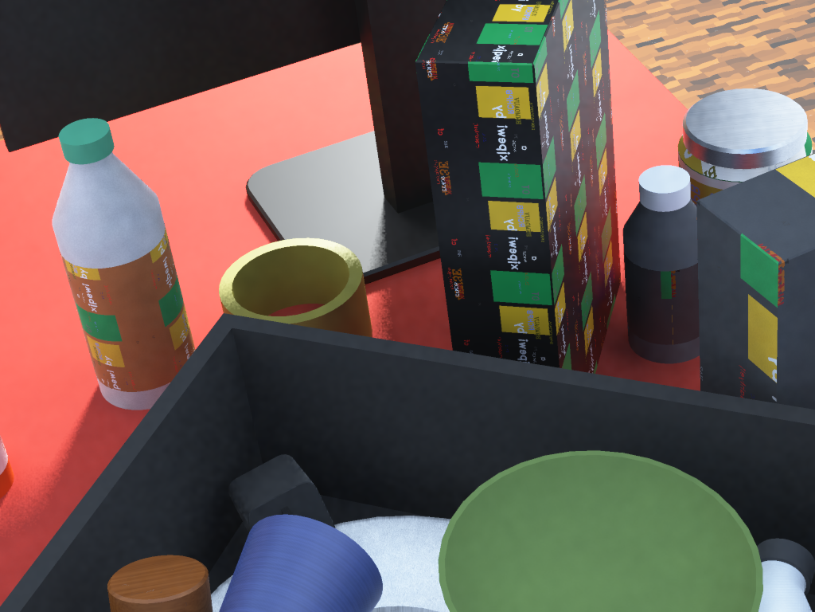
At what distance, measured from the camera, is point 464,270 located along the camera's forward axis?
925 mm

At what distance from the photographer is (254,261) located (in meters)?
1.125

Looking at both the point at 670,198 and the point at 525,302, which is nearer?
the point at 525,302

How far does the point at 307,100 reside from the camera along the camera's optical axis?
1.378 metres

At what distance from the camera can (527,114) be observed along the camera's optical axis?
0.855m

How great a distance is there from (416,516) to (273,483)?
8.3 cm

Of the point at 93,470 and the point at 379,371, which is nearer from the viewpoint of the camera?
the point at 379,371

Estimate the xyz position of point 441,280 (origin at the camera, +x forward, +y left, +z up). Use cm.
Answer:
(116.2, -2.3, 1.7)

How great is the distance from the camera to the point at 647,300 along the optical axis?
1.040 m

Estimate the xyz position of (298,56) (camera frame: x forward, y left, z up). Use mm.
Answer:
(1147, 73, 166)

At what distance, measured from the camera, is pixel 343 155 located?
128.5 centimetres

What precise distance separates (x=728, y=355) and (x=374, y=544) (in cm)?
21.7

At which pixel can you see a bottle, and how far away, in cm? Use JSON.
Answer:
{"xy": [119, 270], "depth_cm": 102.5}

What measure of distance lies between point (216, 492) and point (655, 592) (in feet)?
0.896

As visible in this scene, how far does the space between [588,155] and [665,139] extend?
291 millimetres

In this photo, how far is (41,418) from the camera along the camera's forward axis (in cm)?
109.4

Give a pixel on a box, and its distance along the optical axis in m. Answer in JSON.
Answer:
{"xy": [523, 177], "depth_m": 0.878}

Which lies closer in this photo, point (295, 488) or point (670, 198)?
point (295, 488)

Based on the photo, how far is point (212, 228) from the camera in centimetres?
124.6
